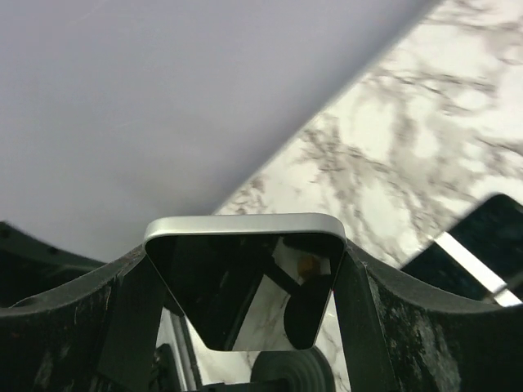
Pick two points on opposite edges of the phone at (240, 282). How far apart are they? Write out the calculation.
True size ~ 6.8 cm
Edges: (166, 284), (333, 281)
Size in pixels = sqrt((333 - 166)**2 + (284 - 281)**2) = 167 px
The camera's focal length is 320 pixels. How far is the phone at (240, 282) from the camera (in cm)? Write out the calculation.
Depth = focal length * true size / size in pixels = 320 * 6.8 / 167 = 13.0 cm
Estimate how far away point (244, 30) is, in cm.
43.0
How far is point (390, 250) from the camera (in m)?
0.374
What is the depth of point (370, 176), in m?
0.424
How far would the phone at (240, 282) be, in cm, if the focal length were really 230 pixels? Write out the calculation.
Depth = focal length * true size / size in pixels = 230 * 6.8 / 167 = 9.4 cm
